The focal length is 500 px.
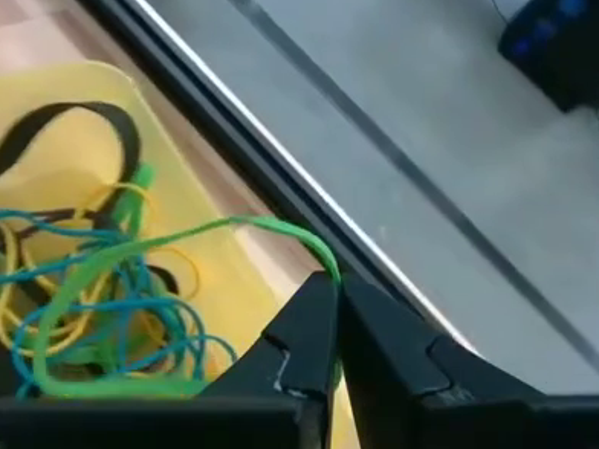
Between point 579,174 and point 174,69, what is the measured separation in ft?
7.424

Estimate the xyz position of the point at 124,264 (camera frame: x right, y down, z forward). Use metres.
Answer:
(-0.072, 0.017, 0.205)

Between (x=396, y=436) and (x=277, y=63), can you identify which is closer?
(x=396, y=436)

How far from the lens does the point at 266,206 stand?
0.944 feet

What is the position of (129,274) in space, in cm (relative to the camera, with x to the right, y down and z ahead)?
(-7.1, 2.0, 20.6)

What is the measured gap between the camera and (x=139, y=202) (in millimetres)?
213

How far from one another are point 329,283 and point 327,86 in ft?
5.686

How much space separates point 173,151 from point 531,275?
5.766 ft

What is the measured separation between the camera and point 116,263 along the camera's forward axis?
203 mm

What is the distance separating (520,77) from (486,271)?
3.811 feet

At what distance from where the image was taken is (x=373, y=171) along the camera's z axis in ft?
5.422

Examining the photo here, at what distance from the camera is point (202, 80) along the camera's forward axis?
29.1cm

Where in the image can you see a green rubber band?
(275, 225)

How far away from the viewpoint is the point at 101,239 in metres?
0.209

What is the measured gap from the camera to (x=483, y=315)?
1.556 meters

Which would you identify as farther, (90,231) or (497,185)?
(497,185)

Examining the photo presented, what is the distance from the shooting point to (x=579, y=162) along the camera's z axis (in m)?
2.188

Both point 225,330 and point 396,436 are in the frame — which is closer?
point 396,436
